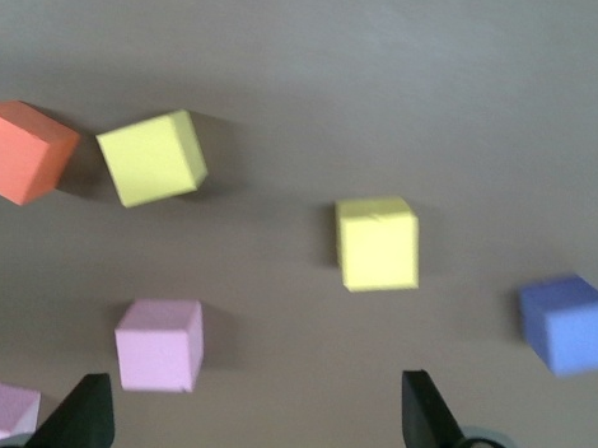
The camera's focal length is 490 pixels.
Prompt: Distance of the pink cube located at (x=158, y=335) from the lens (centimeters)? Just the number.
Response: 42.5

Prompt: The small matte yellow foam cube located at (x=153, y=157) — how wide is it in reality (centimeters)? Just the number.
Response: 7.6

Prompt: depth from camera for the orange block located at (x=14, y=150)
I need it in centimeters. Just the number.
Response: 38.7

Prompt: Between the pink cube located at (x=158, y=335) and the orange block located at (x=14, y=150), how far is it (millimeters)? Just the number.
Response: 192

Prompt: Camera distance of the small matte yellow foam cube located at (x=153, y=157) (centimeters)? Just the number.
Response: 38.0

